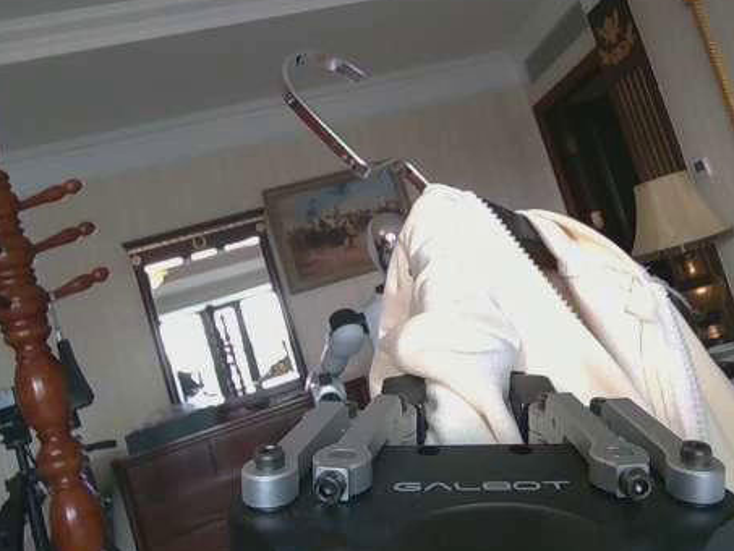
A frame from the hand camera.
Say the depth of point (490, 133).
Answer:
12.7 ft
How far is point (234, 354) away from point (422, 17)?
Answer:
6.5 ft
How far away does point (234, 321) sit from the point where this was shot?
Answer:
11.4 ft
